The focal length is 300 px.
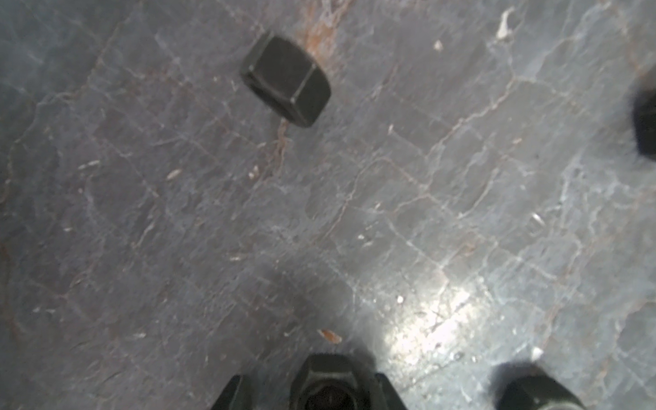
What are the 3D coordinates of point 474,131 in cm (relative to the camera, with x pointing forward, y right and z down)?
(9.5, 4.3, -2.0)

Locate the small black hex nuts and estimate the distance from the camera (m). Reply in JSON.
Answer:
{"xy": [329, 405], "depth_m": 0.090}

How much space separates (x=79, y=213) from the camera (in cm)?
8.7

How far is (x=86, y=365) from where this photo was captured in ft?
0.291

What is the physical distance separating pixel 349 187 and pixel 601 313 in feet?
0.290

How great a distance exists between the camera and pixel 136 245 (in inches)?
3.49

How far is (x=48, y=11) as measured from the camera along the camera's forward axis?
0.084 metres

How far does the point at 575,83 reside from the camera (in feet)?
0.317

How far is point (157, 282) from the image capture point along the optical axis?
90 mm

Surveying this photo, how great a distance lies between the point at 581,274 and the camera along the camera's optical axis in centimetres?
9.9

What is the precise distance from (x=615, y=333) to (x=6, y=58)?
0.203m

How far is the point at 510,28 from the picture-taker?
95mm

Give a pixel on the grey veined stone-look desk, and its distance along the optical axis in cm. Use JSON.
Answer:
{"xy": [429, 325], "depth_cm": 9.6}

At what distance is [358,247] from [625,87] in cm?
9.1

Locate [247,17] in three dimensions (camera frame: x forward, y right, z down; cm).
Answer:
(8.9, -2.4, -5.1)

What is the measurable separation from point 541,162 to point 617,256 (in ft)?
0.122
